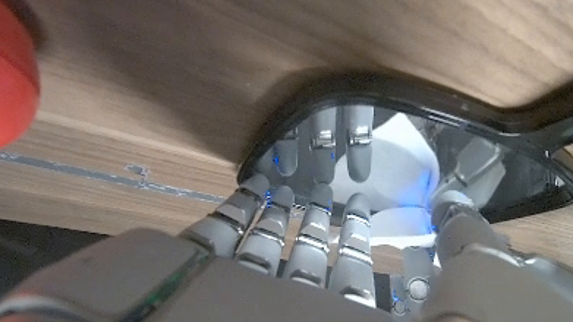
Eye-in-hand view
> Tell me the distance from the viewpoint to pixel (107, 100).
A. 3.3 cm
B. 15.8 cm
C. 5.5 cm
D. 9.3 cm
B
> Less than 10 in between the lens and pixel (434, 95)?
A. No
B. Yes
B
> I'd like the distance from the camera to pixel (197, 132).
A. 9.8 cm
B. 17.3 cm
B
